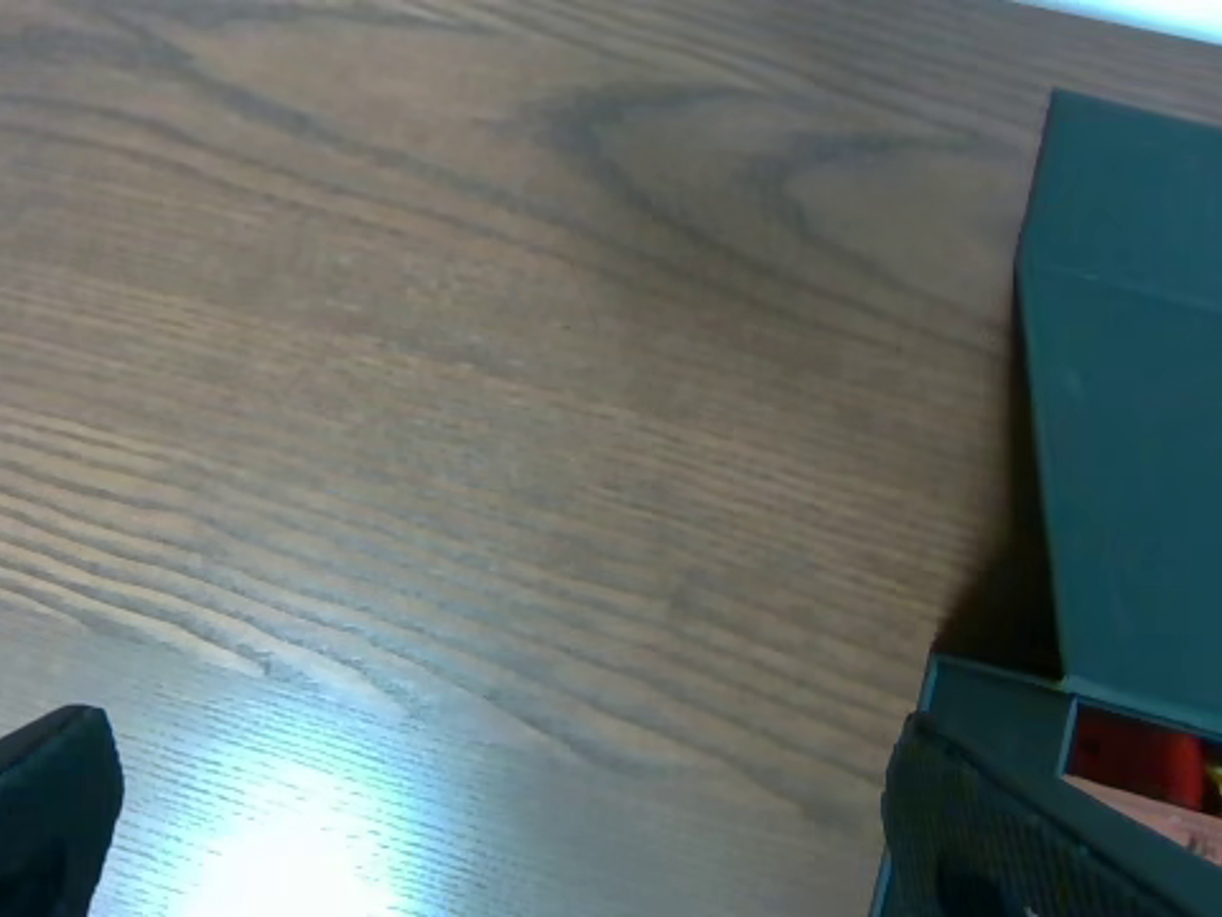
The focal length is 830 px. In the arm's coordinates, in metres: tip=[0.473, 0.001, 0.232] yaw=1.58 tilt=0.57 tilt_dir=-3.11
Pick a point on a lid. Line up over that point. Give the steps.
Lid: pixel (1164, 383)
Spot straight below the gripper: (498, 614)
Offset right in the image ≈ 0.254 m
Offset up in the image ≈ 0.091 m
Image right, in the arm's axes = (cos(yaw), sin(yaw)) = (cos(1.58), sin(1.58)) = (-0.009, 1.000)
Image up, in the arm's axes = (-sin(yaw), cos(yaw)) = (-1.000, -0.009)
Move = offset right × image right + offset up × image up = 0.254 × (-0.009, 1.000) + 0.091 × (-1.000, -0.009) = (-0.093, 0.253) m
Target = tip + move = (0.473, 0.001) + (-0.093, 0.253) = (0.380, 0.254) m
Length of the move = √((-0.093)² + 0.253²) = 0.270 m
Lined up to begin with (within 0.02 m)? 0.270 ≥ 0.02, so no
